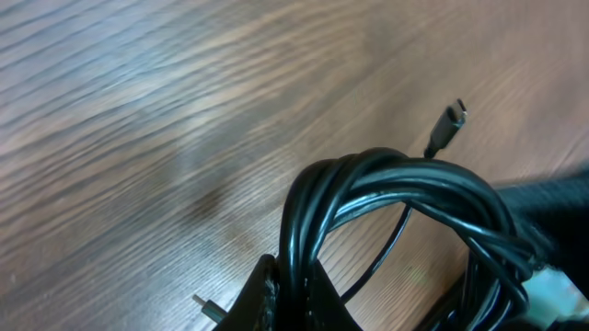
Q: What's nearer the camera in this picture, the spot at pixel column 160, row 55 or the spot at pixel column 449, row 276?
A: The spot at pixel column 160, row 55.
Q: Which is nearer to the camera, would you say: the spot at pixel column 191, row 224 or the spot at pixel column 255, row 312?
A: The spot at pixel column 255, row 312.
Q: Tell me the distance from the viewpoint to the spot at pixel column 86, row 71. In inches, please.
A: 6.8in.
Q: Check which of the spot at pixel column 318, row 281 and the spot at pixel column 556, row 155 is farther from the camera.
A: The spot at pixel column 556, row 155.
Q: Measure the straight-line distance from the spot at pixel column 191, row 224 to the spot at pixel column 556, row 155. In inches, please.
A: 21.7in.
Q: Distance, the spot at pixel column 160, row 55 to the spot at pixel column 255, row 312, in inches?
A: 7.2in.
